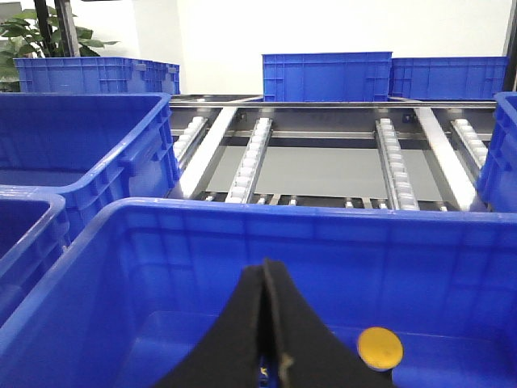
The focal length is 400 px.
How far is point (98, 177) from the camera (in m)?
0.482
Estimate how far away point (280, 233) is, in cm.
39.9
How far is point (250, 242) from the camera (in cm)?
41.2
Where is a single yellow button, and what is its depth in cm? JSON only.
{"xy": [380, 349], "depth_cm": 35.0}
